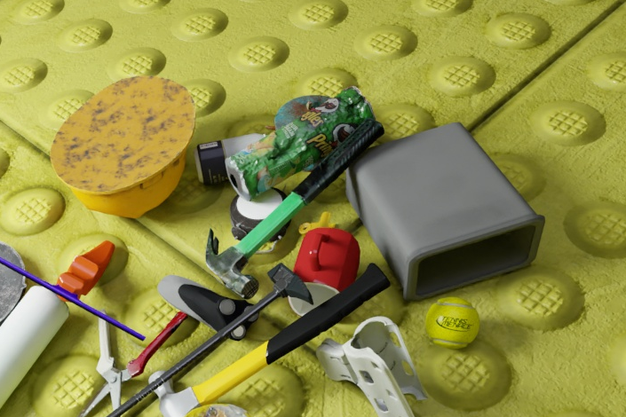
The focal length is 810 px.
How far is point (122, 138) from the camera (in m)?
1.180
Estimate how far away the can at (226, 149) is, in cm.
127.0
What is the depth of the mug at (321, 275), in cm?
107.7
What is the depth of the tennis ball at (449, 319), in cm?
102.6
